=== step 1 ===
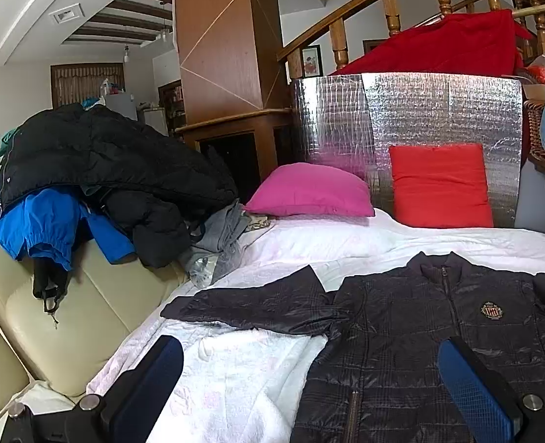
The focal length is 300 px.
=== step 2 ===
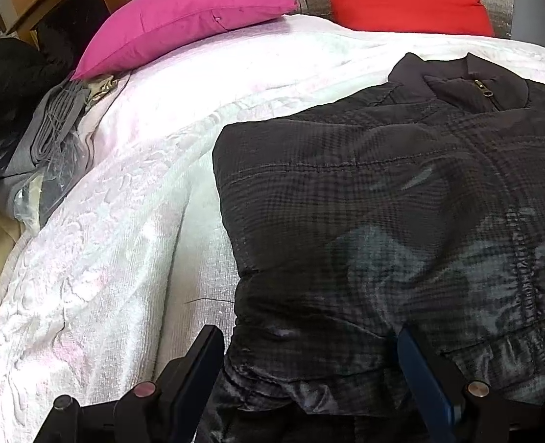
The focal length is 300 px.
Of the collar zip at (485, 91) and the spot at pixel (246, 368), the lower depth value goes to the spot at pixel (246, 368).
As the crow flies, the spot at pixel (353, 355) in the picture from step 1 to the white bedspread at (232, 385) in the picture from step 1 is 21.3 centimeters.
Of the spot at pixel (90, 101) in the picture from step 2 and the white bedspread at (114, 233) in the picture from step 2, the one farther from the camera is the spot at pixel (90, 101) in the picture from step 2.
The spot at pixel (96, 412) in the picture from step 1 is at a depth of 6.3 centimeters.
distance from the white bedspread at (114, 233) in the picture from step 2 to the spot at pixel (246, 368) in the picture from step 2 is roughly 23.1 centimeters
